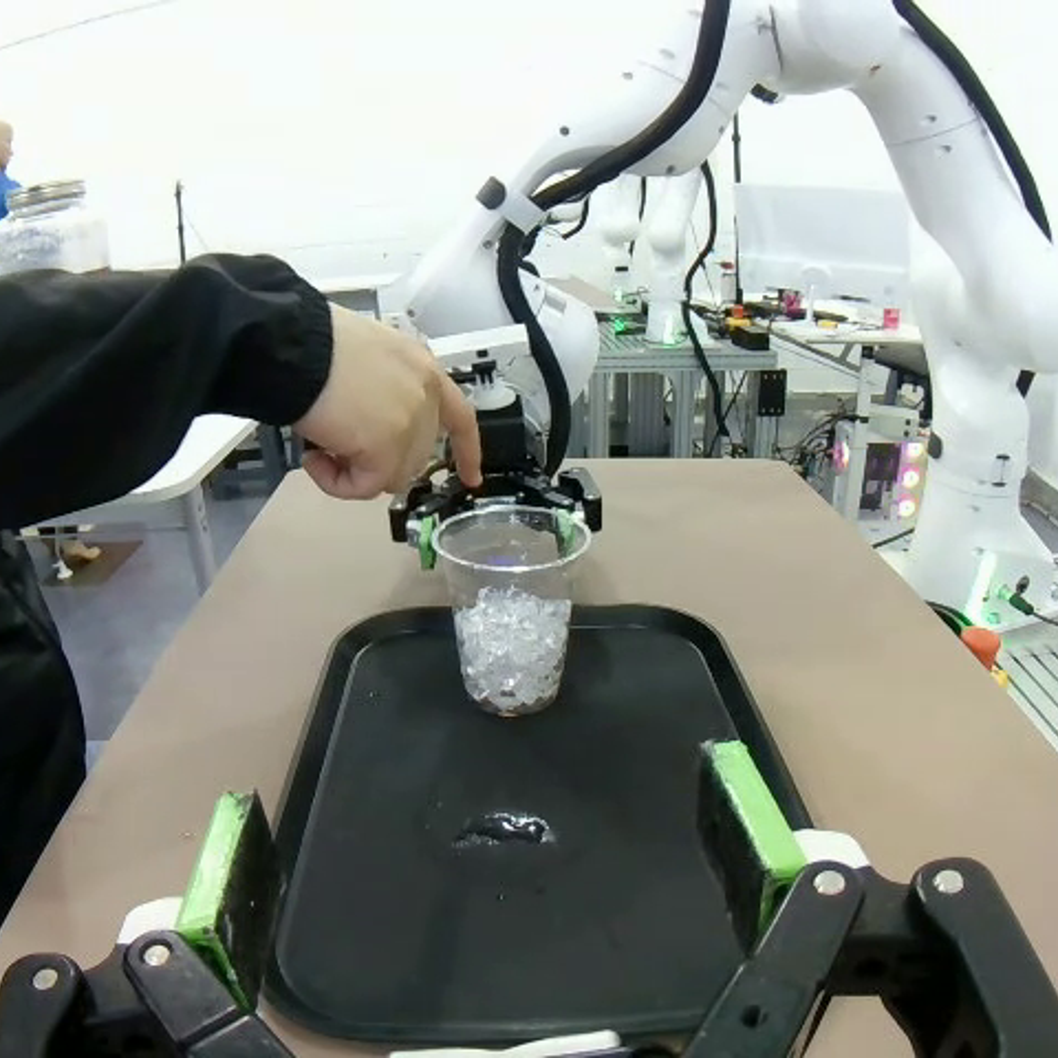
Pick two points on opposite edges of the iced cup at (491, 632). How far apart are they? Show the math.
True size ~ 12.7 cm
Endpoints: (477, 701), (518, 507)
Size in the image = sqrt((518 - 477)**2 + (701 - 507)**2) = 198 px
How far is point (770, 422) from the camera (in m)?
2.434
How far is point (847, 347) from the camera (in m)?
2.462
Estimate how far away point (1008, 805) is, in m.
0.356
